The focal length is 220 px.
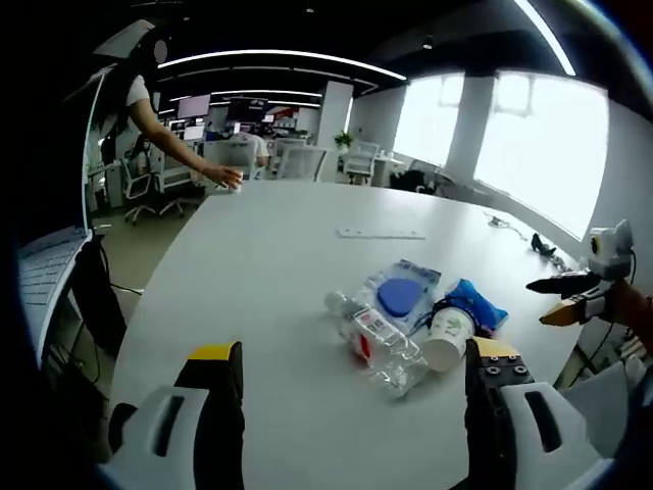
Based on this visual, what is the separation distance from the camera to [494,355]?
7.8cm

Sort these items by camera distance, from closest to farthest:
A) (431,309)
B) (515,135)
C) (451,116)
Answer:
(431,309), (515,135), (451,116)

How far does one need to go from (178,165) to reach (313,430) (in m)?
2.837

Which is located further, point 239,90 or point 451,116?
point 239,90

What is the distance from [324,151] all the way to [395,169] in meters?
1.799

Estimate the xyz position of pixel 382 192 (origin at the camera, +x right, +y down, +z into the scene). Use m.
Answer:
(0.179, -0.311, 1.094)

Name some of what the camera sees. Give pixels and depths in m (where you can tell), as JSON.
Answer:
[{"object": "clear bottle", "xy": [377, 342]}, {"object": "paper cup", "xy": [447, 337], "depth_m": 0.233}, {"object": "white worktop", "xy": [265, 266], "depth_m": 0.408}, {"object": "blue packet", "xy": [478, 306], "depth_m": 0.365}, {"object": "blue-lidded pouch", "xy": [400, 295], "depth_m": 0.382}]

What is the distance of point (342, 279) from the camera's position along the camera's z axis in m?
0.419

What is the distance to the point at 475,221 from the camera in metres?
1.031

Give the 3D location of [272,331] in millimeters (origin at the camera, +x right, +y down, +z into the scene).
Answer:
(-107, 113, 282)

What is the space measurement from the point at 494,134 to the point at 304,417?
3.267m

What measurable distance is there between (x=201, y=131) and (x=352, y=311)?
3435mm

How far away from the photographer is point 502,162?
6.747 ft

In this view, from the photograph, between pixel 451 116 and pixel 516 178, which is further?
pixel 451 116

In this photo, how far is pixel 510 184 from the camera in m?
1.993

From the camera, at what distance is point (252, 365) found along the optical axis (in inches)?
8.94

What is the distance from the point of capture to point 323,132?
4.927m

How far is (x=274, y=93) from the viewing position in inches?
183.18
